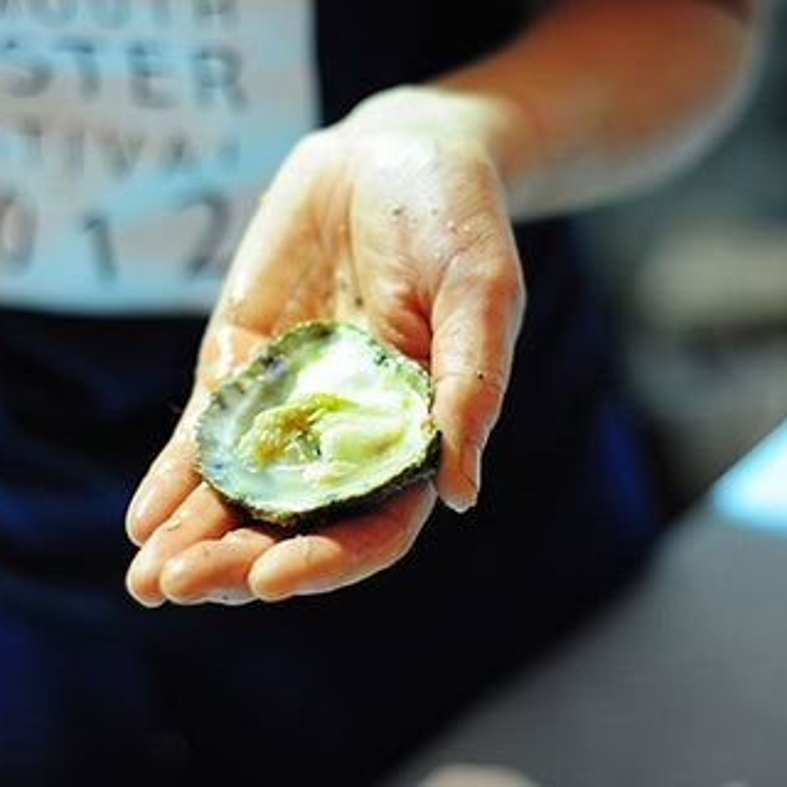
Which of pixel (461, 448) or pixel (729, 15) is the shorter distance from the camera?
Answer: pixel (461, 448)
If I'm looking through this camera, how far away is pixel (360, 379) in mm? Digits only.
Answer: 677
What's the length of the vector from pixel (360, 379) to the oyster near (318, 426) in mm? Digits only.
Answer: 30
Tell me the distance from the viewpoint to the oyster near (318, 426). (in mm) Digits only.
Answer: 697
